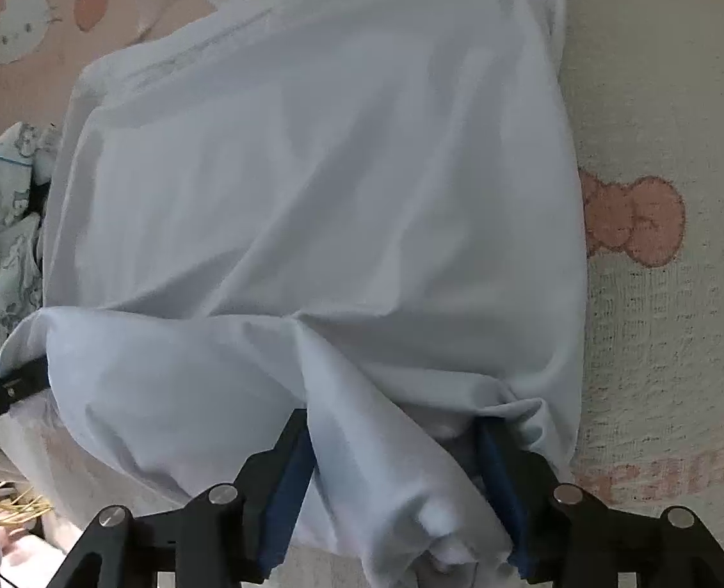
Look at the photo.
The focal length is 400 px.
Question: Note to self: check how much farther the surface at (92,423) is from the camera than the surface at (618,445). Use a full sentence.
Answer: The depth gap between the surface at (618,445) and the farther surface at (92,423) is 5.4cm.

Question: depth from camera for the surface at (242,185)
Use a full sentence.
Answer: The surface at (242,185) lies at roughly 15.7cm from the camera.

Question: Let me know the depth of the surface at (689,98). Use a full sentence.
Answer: Seen from the camera, the surface at (689,98) lies at a depth of 9.5cm.

